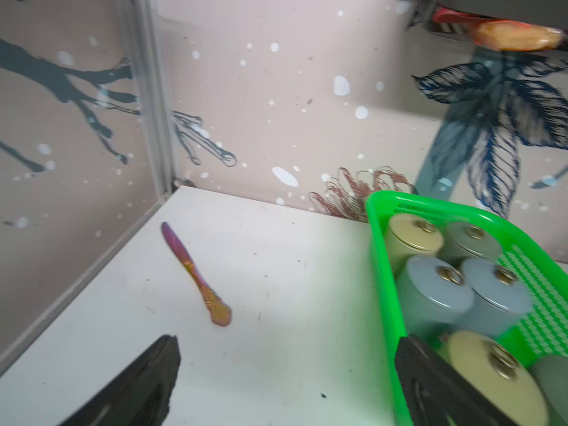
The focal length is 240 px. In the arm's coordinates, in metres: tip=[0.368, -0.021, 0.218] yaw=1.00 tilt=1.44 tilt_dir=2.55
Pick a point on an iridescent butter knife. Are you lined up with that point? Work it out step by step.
Iridescent butter knife: at (196, 272)
Going straight down, the gripper lands: below the picture
Error right in the picture ~ -0.113 m
Error up in the picture ~ 0.198 m
Picture right, in the arm's axes = (cos(yaw), sin(yaw)) = (cos(1.00), sin(1.00)) = (0.540, 0.841)
Picture up, in the arm's axes = (-sin(yaw), cos(yaw)) = (-0.841, 0.540)
Move = error right * picture right + error up * picture up = -0.113 * (0.540, 0.841) + 0.198 * (-0.841, 0.540) = (-0.228, 0.012) m
New position = tip + move = (0.368, -0.021) + (-0.228, 0.012) = (0.140, -0.009) m
Length of the move = sqrt((-0.228)**2 + 0.012**2) = 0.228 m
Lined up (within 0.02 m)? 0.228 >= 0.02, so no
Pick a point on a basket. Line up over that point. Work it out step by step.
Basket: at (380, 236)
Going straight down, the gripper lands: below the picture
Error right in the picture ~ 0.147 m
Error up in the picture ~ 0.207 m
Picture right, in the arm's axes = (cos(yaw), sin(yaw)) = (cos(1.00), sin(1.00)) = (0.540, 0.841)
Picture up, in the arm's axes = (-sin(yaw), cos(yaw)) = (-0.841, 0.540)
Move = error right * picture right + error up * picture up = 0.147 * (0.540, 0.841) + 0.207 * (-0.841, 0.540) = (-0.095, 0.235) m
New position = tip + move = (0.368, -0.021) + (-0.095, 0.235) = (0.273, 0.214) m
Length of the move = sqrt((-0.095)**2 + 0.235**2) = 0.253 m
Lined up to begin with (within 0.02 m)? 0.253 >= 0.02, so no
